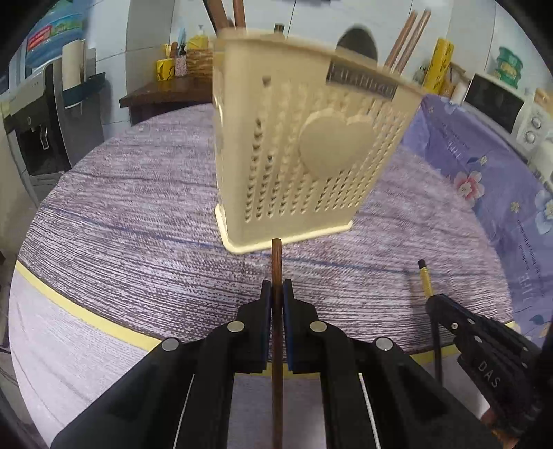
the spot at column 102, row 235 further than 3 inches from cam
yes
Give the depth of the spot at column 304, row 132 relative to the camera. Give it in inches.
4.1 inches
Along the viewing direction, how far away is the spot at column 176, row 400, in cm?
4.8 centimetres
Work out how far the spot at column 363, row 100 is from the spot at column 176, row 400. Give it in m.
0.162 metres
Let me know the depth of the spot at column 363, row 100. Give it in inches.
3.8 inches
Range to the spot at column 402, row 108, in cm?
10.6 centimetres
